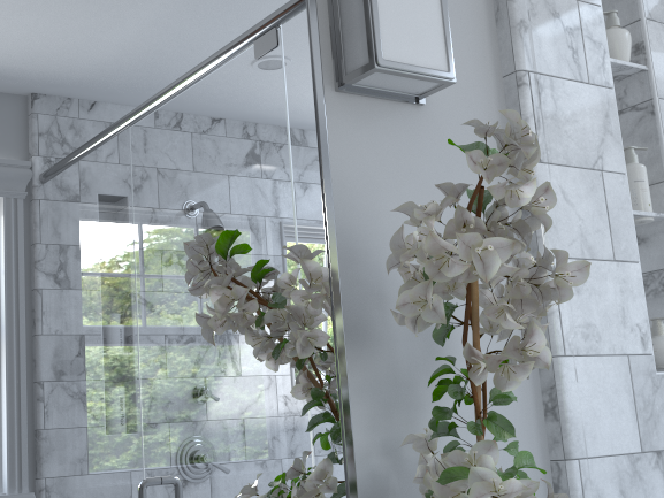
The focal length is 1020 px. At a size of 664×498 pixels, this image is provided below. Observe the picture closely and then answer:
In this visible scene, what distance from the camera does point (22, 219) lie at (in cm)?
118

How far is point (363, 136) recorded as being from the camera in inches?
61.3

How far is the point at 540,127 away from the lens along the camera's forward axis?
5.73ft

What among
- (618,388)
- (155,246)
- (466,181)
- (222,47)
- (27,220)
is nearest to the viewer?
(27,220)

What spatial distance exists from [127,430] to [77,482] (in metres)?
0.08

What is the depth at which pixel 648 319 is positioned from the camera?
4.69 metres

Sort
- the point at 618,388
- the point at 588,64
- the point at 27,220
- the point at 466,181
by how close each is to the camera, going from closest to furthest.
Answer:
the point at 27,220, the point at 466,181, the point at 618,388, the point at 588,64

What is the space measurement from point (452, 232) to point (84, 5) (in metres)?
0.55

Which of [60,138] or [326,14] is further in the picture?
[326,14]

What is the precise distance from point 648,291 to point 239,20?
151 inches

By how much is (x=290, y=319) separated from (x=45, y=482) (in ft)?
1.30

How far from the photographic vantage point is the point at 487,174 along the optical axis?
116 centimetres

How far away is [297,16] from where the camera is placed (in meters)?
1.49

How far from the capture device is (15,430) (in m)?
1.13

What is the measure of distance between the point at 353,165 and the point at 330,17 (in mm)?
233

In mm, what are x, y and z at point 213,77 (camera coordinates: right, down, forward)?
(-162, -234, 1381)

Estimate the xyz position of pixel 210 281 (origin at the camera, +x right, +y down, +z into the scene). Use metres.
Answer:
(-0.16, 0.04, 1.31)

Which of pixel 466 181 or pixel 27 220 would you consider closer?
pixel 27 220

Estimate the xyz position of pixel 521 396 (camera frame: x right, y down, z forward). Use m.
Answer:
(0.30, 0.23, 1.65)

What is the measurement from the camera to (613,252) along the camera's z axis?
16.1ft

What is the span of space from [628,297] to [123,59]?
386cm

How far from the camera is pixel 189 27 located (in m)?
1.37

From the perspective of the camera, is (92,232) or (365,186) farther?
(365,186)
